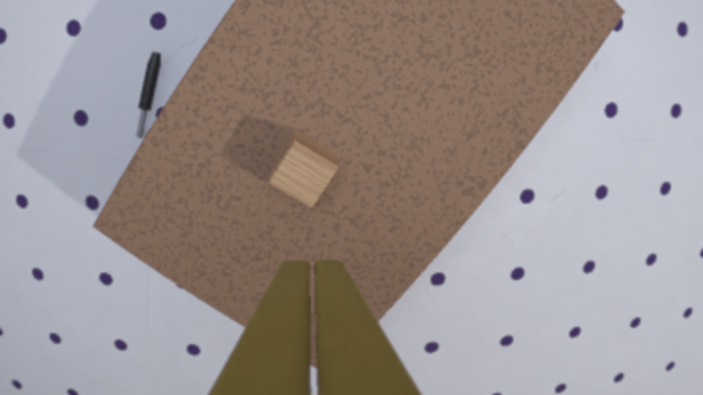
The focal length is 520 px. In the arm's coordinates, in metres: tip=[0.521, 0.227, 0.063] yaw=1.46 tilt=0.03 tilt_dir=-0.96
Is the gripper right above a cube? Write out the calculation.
Cube: pixel (303, 169)
Where the gripper would land: (315, 174)
Offset right in the picture ≈ -0.005 m
Offset up in the picture ≈ 0.002 m
Picture right, in the arm's axes = (cos(yaw), sin(yaw)) = (cos(1.46), sin(1.46)) = (0.111, 0.994)
Picture up, in the arm's axes = (-sin(yaw), cos(yaw)) = (-0.994, 0.111)
Move = offset right · picture right + offset up · picture up = -0.005 · (0.111, 0.994) + 0.002 · (-0.994, 0.111) = (-0.003, -0.005) m
New position = tip + move = (0.521, 0.227) + (-0.003, -0.005) = (0.518, 0.222) m
Distance to move = √((-0.003)² + (-0.005)²) = 0.006 m
Lined up (within 0.02 m)? 0.006 < 0.02, so yes
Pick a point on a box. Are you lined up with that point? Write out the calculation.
Box: pixel (373, 70)
Where the gripper would land: (315, 174)
Offset right in the picture ≈ 0.025 m
Offset up in the picture ≈ 0.040 m
Picture right, in the arm's axes = (cos(yaw), sin(yaw)) = (cos(1.46), sin(1.46)) = (0.111, 0.994)
Picture up, in the arm's axes = (-sin(yaw), cos(yaw)) = (-0.994, 0.111)
Move = offset right · picture right + offset up · picture up = 0.025 · (0.111, 0.994) + 0.040 · (-0.994, 0.111) = (-0.037, 0.029) m
New position = tip + move = (0.521, 0.227) + (-0.037, 0.029) = (0.484, 0.256) m
Distance to move = √((-0.037)² + 0.029²) = 0.047 m
Lined up (within 0.02 m)? 0.047 ≥ 0.02, so no
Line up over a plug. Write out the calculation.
Plug: pixel (149, 89)
Where the gripper would land: (315, 174)
Offset right in the picture ≈ -0.096 m
Offset up in the picture ≈ 0.023 m
Picture right, in the arm's axes = (cos(yaw), sin(yaw)) = (cos(1.46), sin(1.46)) = (0.111, 0.994)
Picture up, in the arm's axes = (-sin(yaw), cos(yaw)) = (-0.994, 0.111)
Move = offset right · picture right + offset up · picture up = -0.096 · (0.111, 0.994) + 0.023 · (-0.994, 0.111) = (-0.034, -0.093) m
New position = tip + move = (0.521, 0.227) + (-0.034, -0.093) = (0.487, 0.134) m
Distance to move = √((-0.034)² + (-0.093)²) = 0.099 m
Lined up already (within 0.02 m)? 0.099 ≥ 0.02, so no
